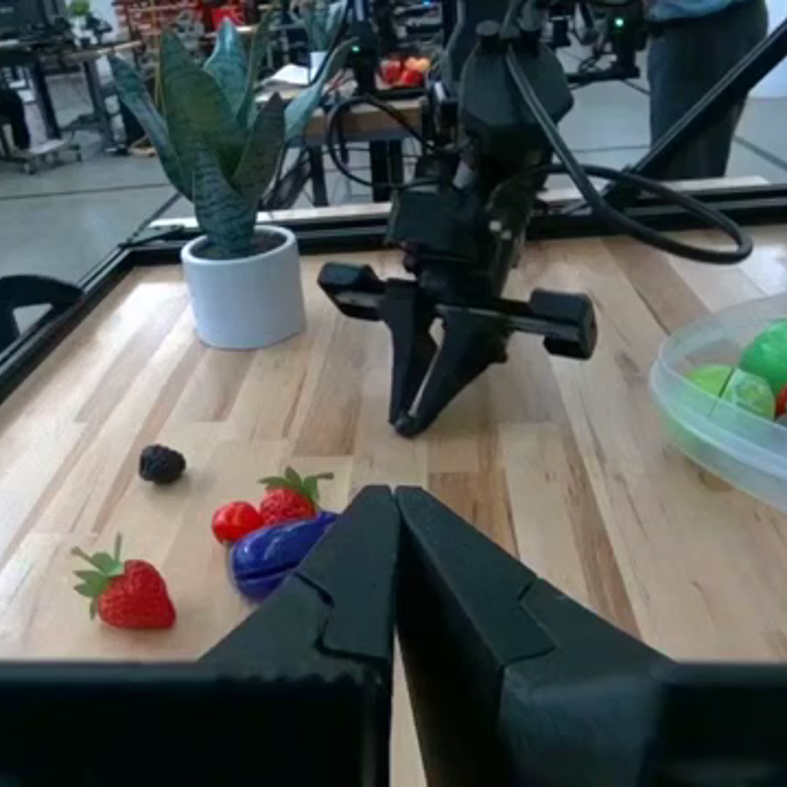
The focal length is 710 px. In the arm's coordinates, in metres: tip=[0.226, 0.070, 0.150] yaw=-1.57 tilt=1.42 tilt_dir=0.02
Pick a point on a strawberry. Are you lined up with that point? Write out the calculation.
Strawberry: at (123, 586)
Spot straight below the gripper: below the picture
Error right in the picture ≈ -0.124 m
Error up in the picture ≈ 0.149 m
Picture right, in the arm's axes = (cos(yaw), sin(yaw)) = (cos(-1.57), sin(-1.57)) = (0.001, -1.000)
Picture up, in the arm's axes = (-sin(yaw), cos(yaw)) = (1.000, 0.001)
Move = error right × picture right + error up × picture up = -0.124 × (0.001, -1.000) + 0.149 × (1.000, 0.001) = (0.149, 0.124) m
Target = tip + move = (0.226, 0.070) + (0.149, 0.124) = (0.375, 0.194) m
Distance to move = √(0.149² + 0.124²) = 0.194 m
Lined up (within 0.02 m)? 0.194 ≥ 0.02, so no
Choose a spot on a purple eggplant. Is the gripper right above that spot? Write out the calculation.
Purple eggplant: at (269, 554)
Spot straight below the gripper: below the picture
Error right in the picture ≈ -0.061 m
Error up in the picture ≈ 0.170 m
Picture right, in the arm's axes = (cos(yaw), sin(yaw)) = (cos(-1.57), sin(-1.57)) = (0.001, -1.000)
Picture up, in the arm's axes = (-sin(yaw), cos(yaw)) = (1.000, 0.001)
Move = error right × picture right + error up × picture up = -0.061 × (0.001, -1.000) + 0.170 × (1.000, 0.001) = (0.170, 0.061) m
Target = tip + move = (0.226, 0.070) + (0.170, 0.061) = (0.396, 0.131) m
Distance to move = √(0.170² + 0.061²) = 0.181 m
Lined up (within 0.02 m)? 0.181 ≥ 0.02, so no
